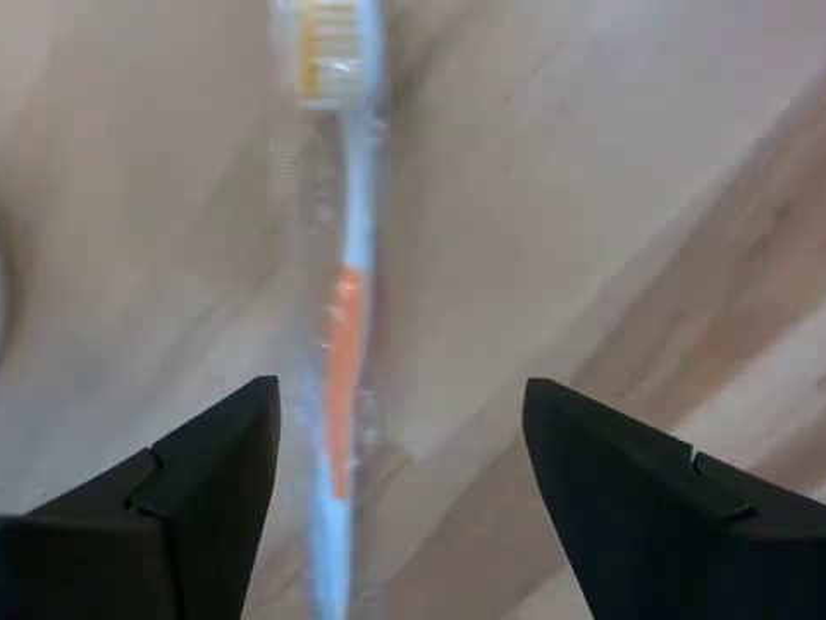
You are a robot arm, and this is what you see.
Q1. Along the gripper's pointing direction, how far is the fingertip plane from the orange wrapped toothbrush @ (341, 328)? [metres] Round it. Tell me briefly.
A1. About 0.04 m.

Q2. Looking at the image, is the orange wrapped toothbrush @ (341, 328) situated on the gripper's left or right? Tell me briefly.
A2. From what I can see, left.

